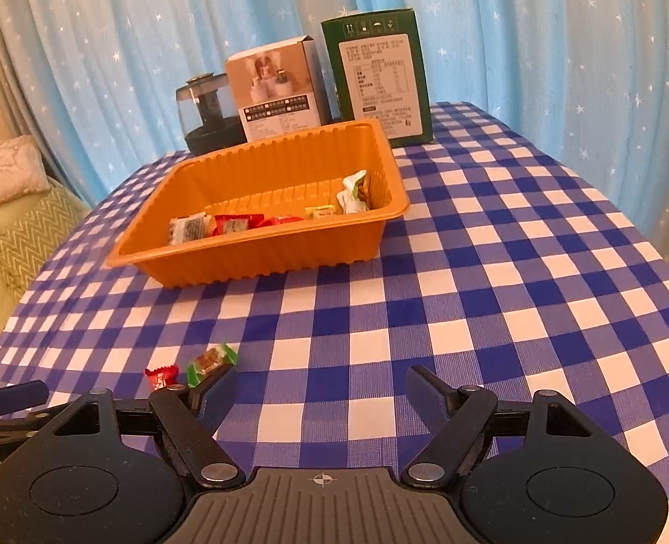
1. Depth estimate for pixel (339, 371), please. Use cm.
Around 22.7 cm
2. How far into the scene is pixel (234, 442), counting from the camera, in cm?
Around 19.6 cm
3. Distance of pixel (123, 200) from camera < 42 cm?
No
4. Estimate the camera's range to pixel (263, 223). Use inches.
Around 13.4 in
